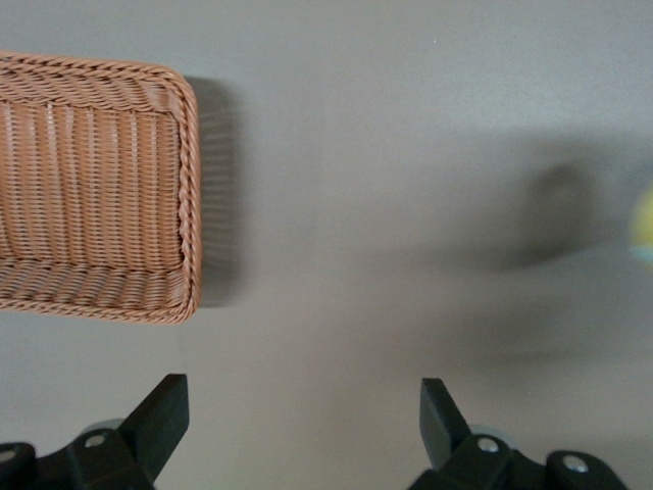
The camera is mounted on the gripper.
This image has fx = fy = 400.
Q1. Does the basket near (190,184) appear deeper in the image than the surface at (609,176)? True or false?
A1. False.

Q2. Does the camera see the surface at (616,337) at a greater distance than the surface at (281,99)? True or false?
A2. True.

Q3. i need the depth for the surface at (423,146)
Report lengths in cm.
A3. 41.1

